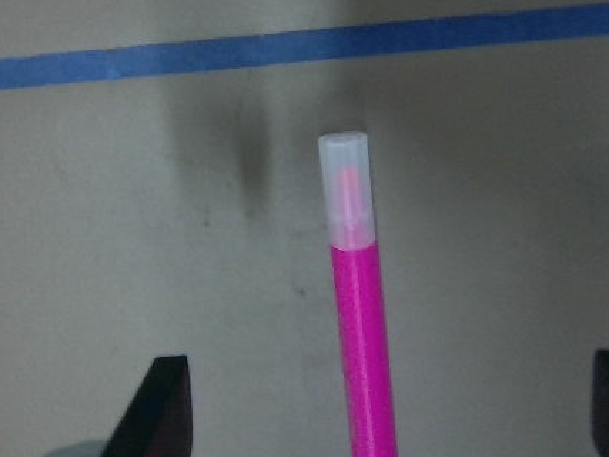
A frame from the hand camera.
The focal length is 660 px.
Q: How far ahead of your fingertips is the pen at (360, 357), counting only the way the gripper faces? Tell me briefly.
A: Close to 5.8 centimeters.
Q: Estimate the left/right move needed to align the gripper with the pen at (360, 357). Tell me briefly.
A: Roughly 0.5 centimeters left.
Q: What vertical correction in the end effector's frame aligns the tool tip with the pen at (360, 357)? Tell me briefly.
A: Move the gripper 2.5 centimeters down.
